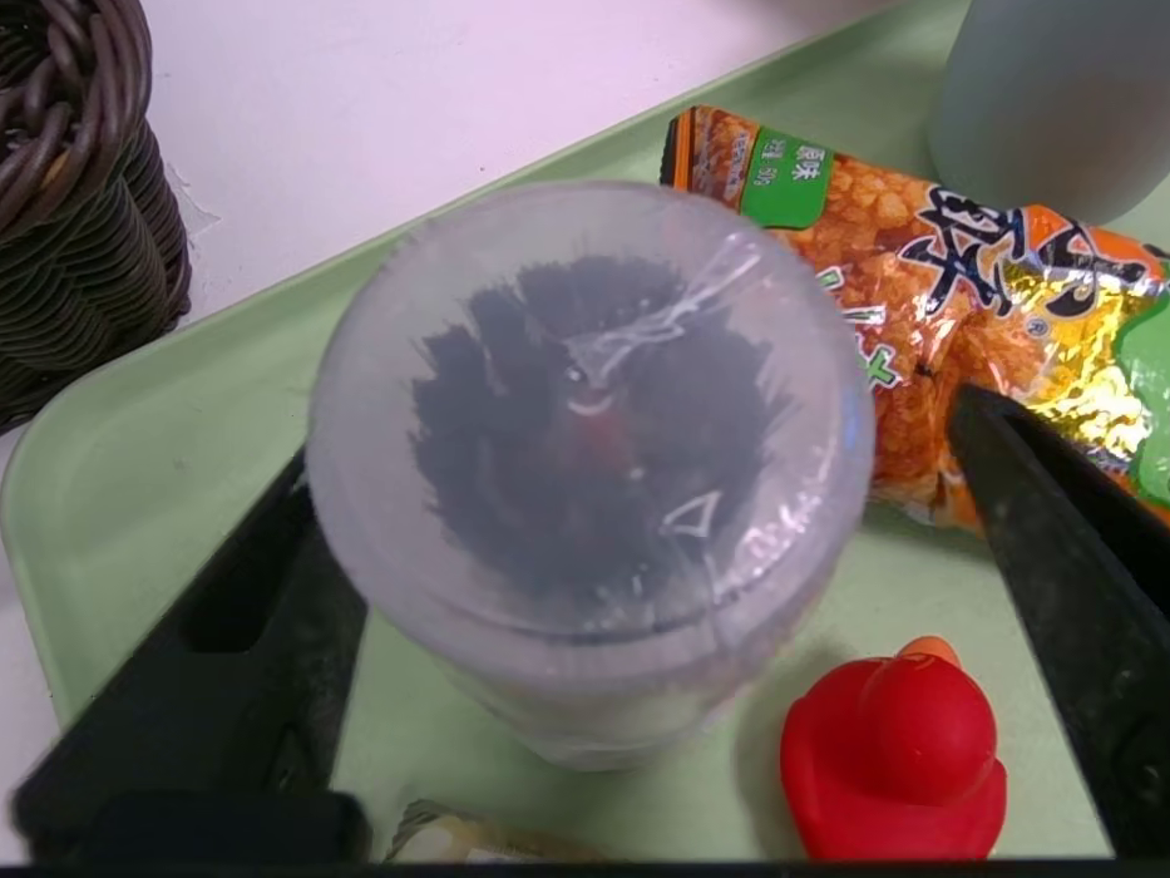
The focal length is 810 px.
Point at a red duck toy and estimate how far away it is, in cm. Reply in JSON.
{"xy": [890, 766], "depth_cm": 15.1}
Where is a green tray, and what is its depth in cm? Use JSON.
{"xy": [154, 449], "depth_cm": 21.9}
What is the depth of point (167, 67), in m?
0.283
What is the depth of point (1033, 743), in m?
0.184
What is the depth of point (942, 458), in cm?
17.0
